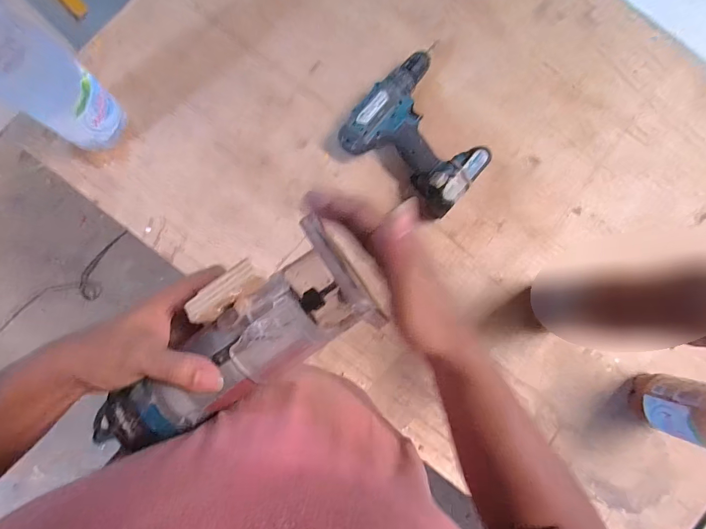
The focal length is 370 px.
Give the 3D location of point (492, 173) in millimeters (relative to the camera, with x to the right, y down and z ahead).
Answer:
(227, -148, 605)

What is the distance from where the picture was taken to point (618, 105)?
2.115ft

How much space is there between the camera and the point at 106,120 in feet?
1.652

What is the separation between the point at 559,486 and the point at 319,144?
0.511 meters

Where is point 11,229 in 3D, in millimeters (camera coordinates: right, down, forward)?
(-1203, -123, 1316)

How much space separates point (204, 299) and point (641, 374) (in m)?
0.670

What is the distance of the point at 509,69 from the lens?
2.106 feet

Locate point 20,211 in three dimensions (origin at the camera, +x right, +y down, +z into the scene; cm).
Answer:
(-117.3, -18.6, 131.8)

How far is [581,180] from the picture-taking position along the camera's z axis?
2.055 ft

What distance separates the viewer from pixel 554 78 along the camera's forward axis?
0.650 metres

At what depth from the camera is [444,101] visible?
2.055 ft

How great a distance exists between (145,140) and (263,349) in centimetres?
45.8

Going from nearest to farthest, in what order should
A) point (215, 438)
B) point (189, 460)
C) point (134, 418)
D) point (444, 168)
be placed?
point (189, 460)
point (215, 438)
point (134, 418)
point (444, 168)

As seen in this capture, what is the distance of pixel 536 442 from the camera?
0.972ft

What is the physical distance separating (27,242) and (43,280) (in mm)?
148

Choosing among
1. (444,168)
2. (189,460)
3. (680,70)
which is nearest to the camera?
(189,460)

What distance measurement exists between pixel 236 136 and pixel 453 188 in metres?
0.338

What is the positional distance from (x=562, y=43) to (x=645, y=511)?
0.779 metres

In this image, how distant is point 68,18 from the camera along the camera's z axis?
3.842ft

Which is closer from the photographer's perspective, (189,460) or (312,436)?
(189,460)

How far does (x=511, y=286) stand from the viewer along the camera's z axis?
1.939 ft

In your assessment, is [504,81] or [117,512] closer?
[117,512]
